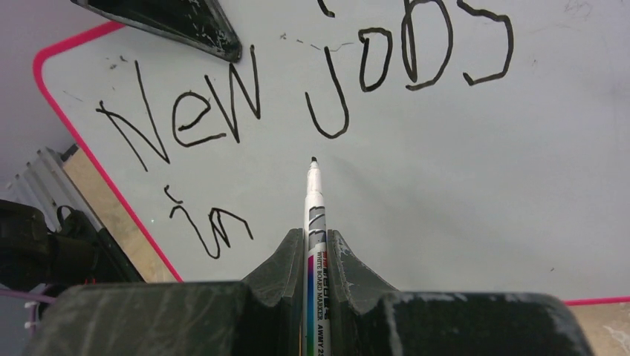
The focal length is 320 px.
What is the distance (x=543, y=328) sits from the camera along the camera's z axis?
0.032 meters

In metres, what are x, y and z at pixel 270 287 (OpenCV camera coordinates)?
(-0.012, 0.025, 0.078)

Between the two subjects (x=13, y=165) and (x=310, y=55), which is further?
(x=13, y=165)

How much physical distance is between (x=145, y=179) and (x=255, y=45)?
147 millimetres

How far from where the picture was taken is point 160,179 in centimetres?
25.9

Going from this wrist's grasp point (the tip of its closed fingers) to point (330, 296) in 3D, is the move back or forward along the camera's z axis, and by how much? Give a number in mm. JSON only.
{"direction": "back", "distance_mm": 38}

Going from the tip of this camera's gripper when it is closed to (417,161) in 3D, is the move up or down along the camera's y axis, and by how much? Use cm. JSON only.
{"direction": "up", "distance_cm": 4.1}

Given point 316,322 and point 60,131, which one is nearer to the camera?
point 316,322

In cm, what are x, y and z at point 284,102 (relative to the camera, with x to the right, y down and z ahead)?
(-2.4, -5.2, 21.0)

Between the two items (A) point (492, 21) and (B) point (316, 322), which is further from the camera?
(A) point (492, 21)

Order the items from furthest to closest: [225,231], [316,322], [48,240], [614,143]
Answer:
1. [48,240]
2. [225,231]
3. [614,143]
4. [316,322]

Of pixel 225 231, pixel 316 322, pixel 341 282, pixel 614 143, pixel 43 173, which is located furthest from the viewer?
pixel 43 173

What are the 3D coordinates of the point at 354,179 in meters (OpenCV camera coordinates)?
(0.024, -0.003, 0.231)

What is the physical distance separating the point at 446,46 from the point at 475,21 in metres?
0.018

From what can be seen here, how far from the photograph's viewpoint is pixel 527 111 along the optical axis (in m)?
0.190

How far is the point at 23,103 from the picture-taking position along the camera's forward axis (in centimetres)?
55.1

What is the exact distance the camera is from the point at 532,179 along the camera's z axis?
21.1 cm

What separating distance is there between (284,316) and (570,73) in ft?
0.667

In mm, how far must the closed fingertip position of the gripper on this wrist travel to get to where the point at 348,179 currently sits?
91

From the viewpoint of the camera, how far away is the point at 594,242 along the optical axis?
227 mm

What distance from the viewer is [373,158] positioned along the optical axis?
0.220 metres

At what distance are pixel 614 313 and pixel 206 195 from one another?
355 millimetres

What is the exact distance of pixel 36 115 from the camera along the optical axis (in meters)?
0.572

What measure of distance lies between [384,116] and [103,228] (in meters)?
0.487

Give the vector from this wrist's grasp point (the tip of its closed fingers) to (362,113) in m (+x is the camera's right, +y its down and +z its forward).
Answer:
(0.029, -0.070, 0.057)

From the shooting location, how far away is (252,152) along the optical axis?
0.766 ft
